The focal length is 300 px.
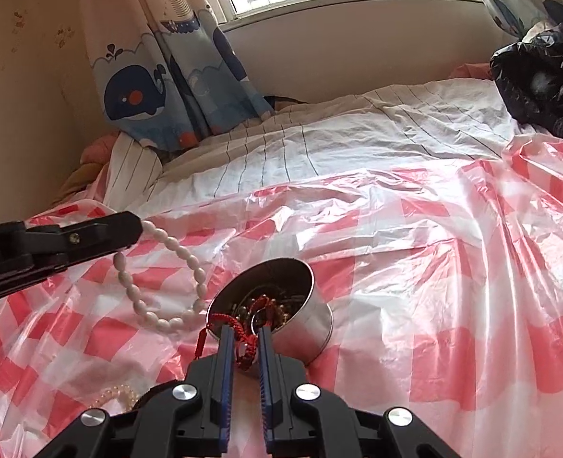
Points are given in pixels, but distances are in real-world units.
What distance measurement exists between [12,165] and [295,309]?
1.14 m

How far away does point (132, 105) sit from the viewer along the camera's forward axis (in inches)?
34.98

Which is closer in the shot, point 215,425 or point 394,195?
point 215,425

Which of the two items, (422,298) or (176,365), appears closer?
(422,298)

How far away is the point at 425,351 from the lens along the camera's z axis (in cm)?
17.4

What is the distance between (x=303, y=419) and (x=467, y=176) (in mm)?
398

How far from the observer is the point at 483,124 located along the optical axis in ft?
1.68

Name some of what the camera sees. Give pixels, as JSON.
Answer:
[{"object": "pearl string", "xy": [115, 395]}, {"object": "red cord bracelet", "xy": [240, 350]}, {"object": "round metal tin", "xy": [293, 311]}]

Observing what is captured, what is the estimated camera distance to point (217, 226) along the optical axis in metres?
0.46

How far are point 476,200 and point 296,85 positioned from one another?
2.809 feet

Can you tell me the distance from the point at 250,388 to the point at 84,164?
0.92 metres

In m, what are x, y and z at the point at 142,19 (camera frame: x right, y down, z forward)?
(-0.418, -0.708, 0.715)

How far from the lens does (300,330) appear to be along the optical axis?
0.20 m

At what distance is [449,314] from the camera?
0.19 metres

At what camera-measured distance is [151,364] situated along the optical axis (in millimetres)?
240

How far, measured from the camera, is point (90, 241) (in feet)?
0.38

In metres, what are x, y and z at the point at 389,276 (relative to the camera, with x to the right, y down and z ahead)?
(0.097, 0.039, 0.250)

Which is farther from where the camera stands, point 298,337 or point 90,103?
point 90,103
